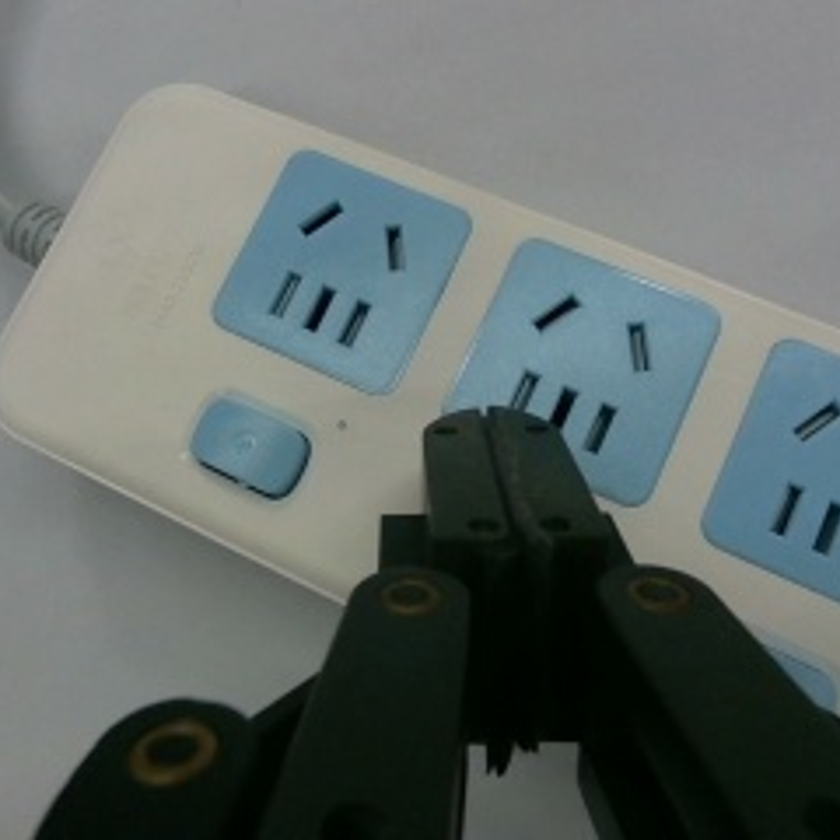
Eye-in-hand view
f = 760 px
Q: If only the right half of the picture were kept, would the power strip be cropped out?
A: yes
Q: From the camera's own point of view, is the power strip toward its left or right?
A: left
